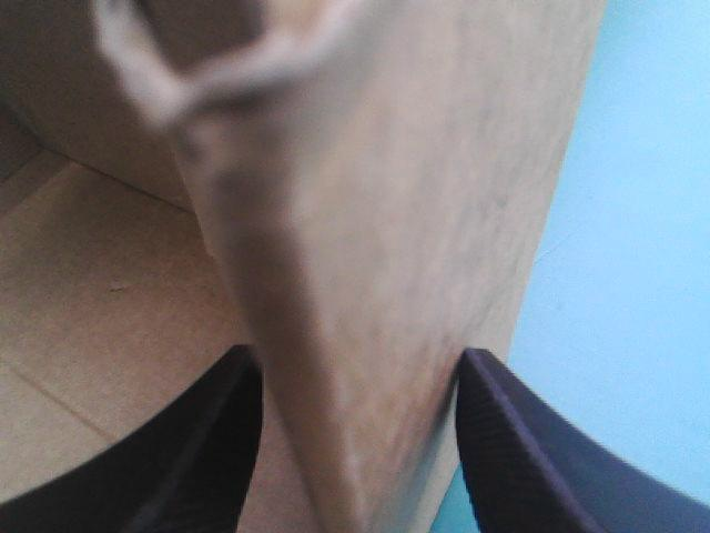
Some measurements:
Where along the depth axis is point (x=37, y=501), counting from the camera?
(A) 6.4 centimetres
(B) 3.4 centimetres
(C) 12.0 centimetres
A
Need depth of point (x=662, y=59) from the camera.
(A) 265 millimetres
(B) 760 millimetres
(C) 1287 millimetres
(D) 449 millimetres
A
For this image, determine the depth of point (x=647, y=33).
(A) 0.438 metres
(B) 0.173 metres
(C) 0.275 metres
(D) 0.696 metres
C
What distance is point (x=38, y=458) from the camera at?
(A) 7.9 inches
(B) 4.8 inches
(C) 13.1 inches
A
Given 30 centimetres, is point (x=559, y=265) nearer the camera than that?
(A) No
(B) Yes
B
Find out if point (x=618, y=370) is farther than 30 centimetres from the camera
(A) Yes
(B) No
B
